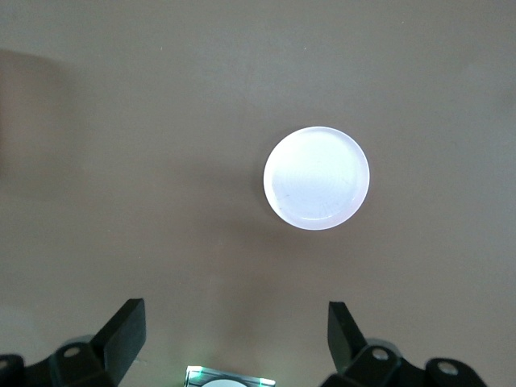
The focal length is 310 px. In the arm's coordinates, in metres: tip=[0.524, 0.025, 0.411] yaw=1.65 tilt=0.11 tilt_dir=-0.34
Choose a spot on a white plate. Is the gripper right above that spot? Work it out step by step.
White plate: pixel (317, 178)
Going straight down, the gripper lands at: (261, 178)
Error right in the picture: about 0.100 m
Error up in the picture: about 0.000 m
Picture right, in the arm's axes = (cos(yaw), sin(yaw)) = (cos(1.65), sin(1.65)) = (-0.079, 0.997)
Picture up, in the arm's axes = (-sin(yaw), cos(yaw)) = (-0.997, -0.079)
Move = error right * picture right + error up * picture up = 0.100 * (-0.079, 0.997) + 0.000 * (-0.997, -0.079) = (-0.008, 0.100) m
Target = tip + move = (0.524, 0.025) + (-0.008, 0.100) = (0.516, 0.125) m
Distance to move = sqrt((-0.008)^2 + 0.100^2) = 0.100 m
Lined up (within 0.02 m)? 0.100 >= 0.02, so no
